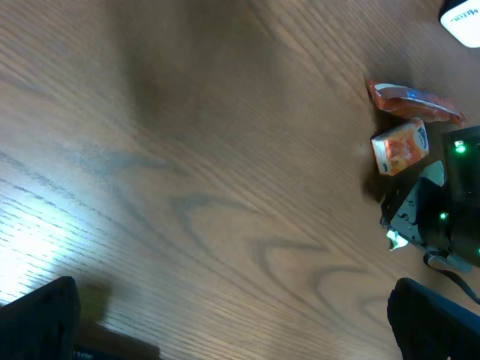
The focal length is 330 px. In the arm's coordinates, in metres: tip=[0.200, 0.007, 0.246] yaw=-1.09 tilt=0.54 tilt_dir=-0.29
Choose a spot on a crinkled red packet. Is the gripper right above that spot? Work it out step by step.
Crinkled red packet: pixel (405, 101)
Going straight down, the gripper lands at: (134, 194)
Error right in the image ≈ 0.331 m
Error up in the image ≈ 0.111 m
Image right, in the arm's axes = (cos(yaw), sin(yaw)) = (cos(-1.09), sin(-1.09)) = (0.462, -0.887)
Image up, in the arm's axes = (-sin(yaw), cos(yaw)) = (0.887, 0.462)
Move = error right × image right + error up × image up = 0.331 × (0.462, -0.887) + 0.111 × (0.887, 0.462) = (0.251, -0.242) m
New position = tip + move = (0.200, 0.007) + (0.251, -0.242) = (0.451, -0.235) m
Distance to move = √(0.251² + (-0.242)²) = 0.349 m
Lined up (within 0.02 m)? 0.349 ≥ 0.02, so no
